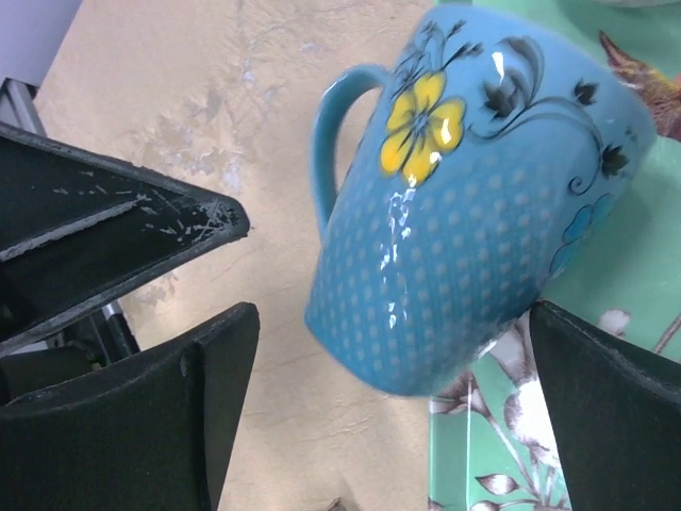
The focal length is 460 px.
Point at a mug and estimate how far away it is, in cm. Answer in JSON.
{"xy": [507, 141], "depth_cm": 11.1}
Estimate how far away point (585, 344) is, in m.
0.106
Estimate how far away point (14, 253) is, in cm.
12.1
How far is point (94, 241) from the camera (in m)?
0.133
